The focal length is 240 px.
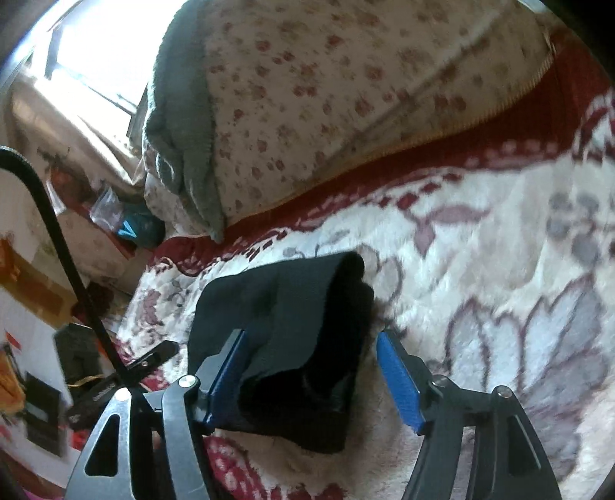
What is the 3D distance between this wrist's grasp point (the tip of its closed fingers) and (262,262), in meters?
0.248

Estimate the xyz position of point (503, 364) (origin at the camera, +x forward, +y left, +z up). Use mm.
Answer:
(87, -103, -49)

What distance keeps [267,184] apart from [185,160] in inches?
10.84

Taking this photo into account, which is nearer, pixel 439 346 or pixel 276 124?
pixel 439 346

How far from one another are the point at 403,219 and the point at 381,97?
0.206 m

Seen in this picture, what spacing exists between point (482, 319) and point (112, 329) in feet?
6.081

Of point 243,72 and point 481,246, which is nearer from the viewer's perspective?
point 481,246

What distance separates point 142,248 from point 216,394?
138.8 cm

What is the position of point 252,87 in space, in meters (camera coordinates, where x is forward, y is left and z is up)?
(0.361, 0.111, 0.368)

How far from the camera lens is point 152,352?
7.61 inches

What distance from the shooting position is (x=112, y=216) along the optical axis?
2.745ft

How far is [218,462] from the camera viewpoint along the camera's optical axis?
20.2cm

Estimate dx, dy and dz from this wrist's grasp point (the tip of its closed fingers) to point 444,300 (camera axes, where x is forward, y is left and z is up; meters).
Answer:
(0.010, -0.089, 0.017)

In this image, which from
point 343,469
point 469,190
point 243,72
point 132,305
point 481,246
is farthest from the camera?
point 132,305

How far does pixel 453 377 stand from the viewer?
10.9 centimetres

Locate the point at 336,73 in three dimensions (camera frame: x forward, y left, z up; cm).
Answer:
(27.8, -4.4, 31.3)

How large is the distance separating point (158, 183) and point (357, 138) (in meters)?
0.796

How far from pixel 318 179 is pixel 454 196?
26.6 centimetres

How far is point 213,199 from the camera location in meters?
0.558

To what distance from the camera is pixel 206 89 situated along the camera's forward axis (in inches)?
15.28

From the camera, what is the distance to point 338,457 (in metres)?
0.124

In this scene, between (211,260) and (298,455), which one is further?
(211,260)

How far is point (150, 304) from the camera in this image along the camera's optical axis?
2.051 feet

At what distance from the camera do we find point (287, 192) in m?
0.456

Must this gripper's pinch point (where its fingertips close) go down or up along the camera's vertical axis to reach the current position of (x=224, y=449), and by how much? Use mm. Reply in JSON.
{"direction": "down", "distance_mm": 170}

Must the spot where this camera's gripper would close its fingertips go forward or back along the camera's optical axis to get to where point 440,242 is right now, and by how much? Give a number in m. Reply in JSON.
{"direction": "forward", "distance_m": 0.037}

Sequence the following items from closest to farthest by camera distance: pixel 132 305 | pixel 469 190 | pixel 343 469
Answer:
pixel 343 469 < pixel 469 190 < pixel 132 305
